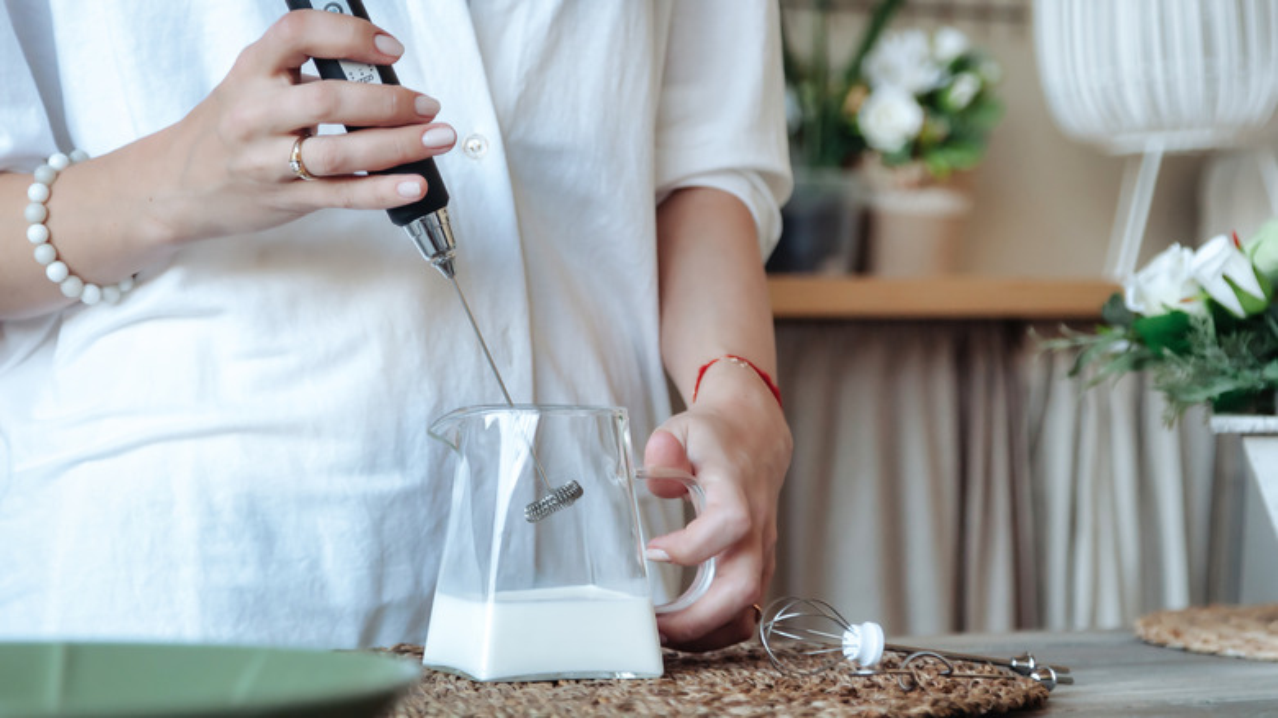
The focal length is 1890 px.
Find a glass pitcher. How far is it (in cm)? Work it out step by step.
Location: (551, 556)
Endpoints: (538, 405), (554, 677)
Size in the image = √((554 − 538)² + (677 − 405)²) = 272 px
Real size ≈ 11.9 cm
Distance from the camera = focal length × real size ÷ size in the image = 1890 × 11.9 ÷ 272 = 82.7 cm
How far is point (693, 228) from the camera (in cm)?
114.2
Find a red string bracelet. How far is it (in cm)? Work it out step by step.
Location: (741, 364)
Endpoints: (698, 369), (775, 382)
Size in the image = √((775 − 698)² + (382 − 369)²) = 78 px
Real size ≈ 4.4 cm
Distance from the camera = focal length × real size ÷ size in the image = 1890 × 4.4 ÷ 78 = 106.6 cm
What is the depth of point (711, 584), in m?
0.90
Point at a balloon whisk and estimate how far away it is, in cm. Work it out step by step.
Location: (867, 646)
Endpoints: (759, 630), (1070, 682)
Size in the image = √((1070 − 759)² + (682 − 630)²) = 315 px
Real size ≈ 15.3 cm
Distance from the camera = focal length × real size ÷ size in the image = 1890 × 15.3 ÷ 315 = 91.8 cm
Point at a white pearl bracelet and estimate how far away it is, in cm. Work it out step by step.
Location: (43, 236)
Endpoints: (36, 168), (87, 304)
Size in the image = √((87 − 36)² + (304 − 168)²) = 145 px
Real size ≈ 7.2 cm
Distance from the camera = focal length × real size ÷ size in the image = 1890 × 7.2 ÷ 145 = 93.8 cm
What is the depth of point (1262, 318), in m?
1.10
